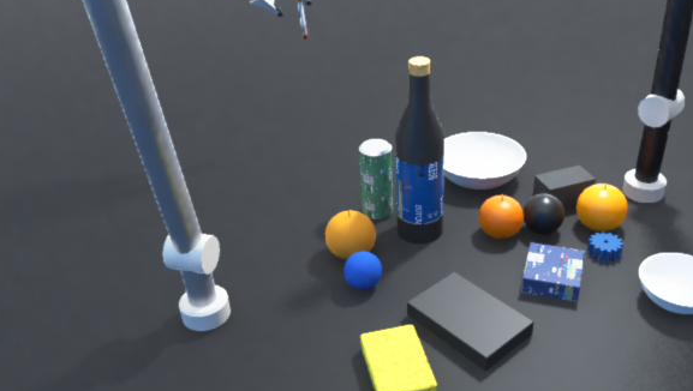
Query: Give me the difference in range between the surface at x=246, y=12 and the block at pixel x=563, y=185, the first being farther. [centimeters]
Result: 100.4 centimetres
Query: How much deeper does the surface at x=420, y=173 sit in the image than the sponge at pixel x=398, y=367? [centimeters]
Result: 18.2 centimetres
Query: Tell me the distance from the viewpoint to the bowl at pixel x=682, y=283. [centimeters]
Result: 99.5 centimetres
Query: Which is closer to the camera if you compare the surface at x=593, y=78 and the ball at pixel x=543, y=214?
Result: the ball at pixel x=543, y=214
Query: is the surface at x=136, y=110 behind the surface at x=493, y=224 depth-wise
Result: no
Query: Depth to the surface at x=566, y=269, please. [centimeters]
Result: 100.4 centimetres
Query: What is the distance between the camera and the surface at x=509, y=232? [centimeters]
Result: 109.1 centimetres
